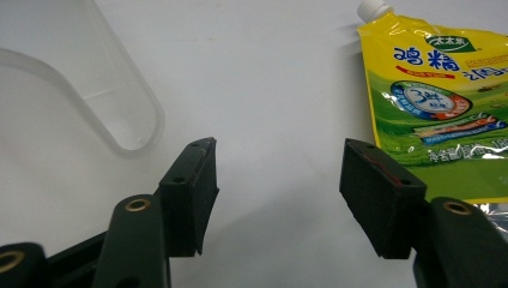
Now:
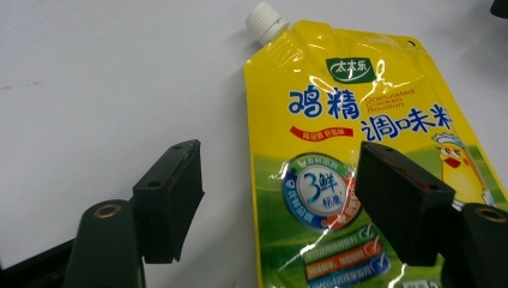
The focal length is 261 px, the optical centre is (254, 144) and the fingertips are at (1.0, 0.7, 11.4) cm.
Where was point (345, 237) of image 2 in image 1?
[455, 121]
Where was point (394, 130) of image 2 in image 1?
[499, 72]
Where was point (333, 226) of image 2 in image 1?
[442, 118]
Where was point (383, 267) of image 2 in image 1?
[501, 126]
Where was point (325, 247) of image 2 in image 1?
[435, 126]
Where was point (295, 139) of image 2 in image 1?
[399, 72]
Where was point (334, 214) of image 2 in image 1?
[442, 112]
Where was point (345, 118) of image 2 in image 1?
[446, 70]
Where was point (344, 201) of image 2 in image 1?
[450, 107]
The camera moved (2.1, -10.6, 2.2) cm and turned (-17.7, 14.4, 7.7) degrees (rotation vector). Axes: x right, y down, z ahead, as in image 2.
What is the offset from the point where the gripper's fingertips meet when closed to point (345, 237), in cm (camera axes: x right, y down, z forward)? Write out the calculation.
Same point in image 1: (455, 121)
Lens distortion: small
Corrected for the turn = (455, 121) rotated by (17.7, -14.4, -7.7) degrees = (368, 22)
Disparity in y = 22 − 237 = -215 px
Pixels from centre = 22 − 144 = -122 px
Depth = (focal length × move down − pixels from centre × move ahead) / disparity = (261 × (-10.6) − (-122) × 2.2) / (-215) = (-2766.6 − (-268.4)) / (-215) = -2498.2 / (-215) = 11.6 cm
Right of the camera = (x − centre x) × depth / focal length = (345 − 254) × 11.6 / 261 = 4.0 cm
Down from the camera = (y − centre y) × depth / focal length = (237 − 144) × 11.6 / 261 = 4.1 cm
From the fingertips = (right, down, depth) − fingertips = (4.0, 4.1, 11.6) − (1.0, 0.7, 11.4) = (3.0, 3.4, 0.2) cm
Between the fingers? no
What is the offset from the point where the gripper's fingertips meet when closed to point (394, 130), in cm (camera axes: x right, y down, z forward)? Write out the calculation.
Same point in image 1: (499, 72)
Lens distortion: small
Corrected for the turn = (499, 72) rotated by (17.7, -14.4, -7.7) degrees = (407, -31)
Disparity in y = -31 − 130 = -161 px
Pixels from centre = -31 − 144 = -175 px
Depth = (focal length × move down − pixels from centre × move ahead) / disparity = (261 × (-10.6) − (-175) × 2.2) / (-161) = (-2766.6 − (-385)) / (-161) = -2381.6 / (-161) = 14.8 cm
Right of the camera = (x − centre x) × depth / focal length = (394 − 254) × 14.8 / 261 = 7.9 cm
Down from the camera = (y − centre y) × depth / focal length = (130 − 144) × 14.8 / 261 = -0.8 cm
From the fingertips = (right, down, depth) − fingertips = (7.9, -0.8, 14.8) − (1.0, 0.7, 11.4) = (6.9, -1.5, 3.4) cm
Between the fingers? no
